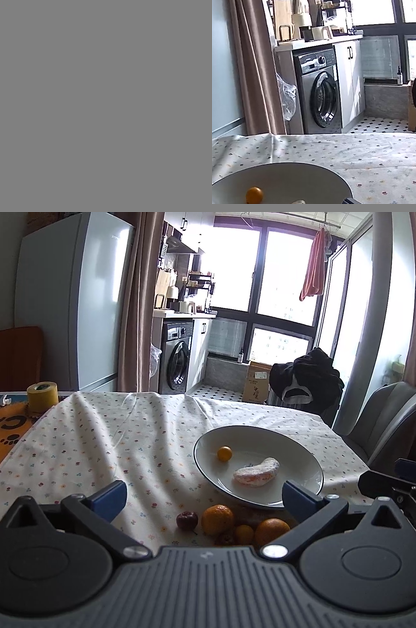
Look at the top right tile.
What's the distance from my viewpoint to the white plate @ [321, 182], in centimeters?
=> 36.6 cm
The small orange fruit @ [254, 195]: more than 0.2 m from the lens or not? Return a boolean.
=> true
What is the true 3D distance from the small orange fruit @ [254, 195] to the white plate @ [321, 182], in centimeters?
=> 9.8 cm
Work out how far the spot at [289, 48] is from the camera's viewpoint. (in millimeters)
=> 1718 mm
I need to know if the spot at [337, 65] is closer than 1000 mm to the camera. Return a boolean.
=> false
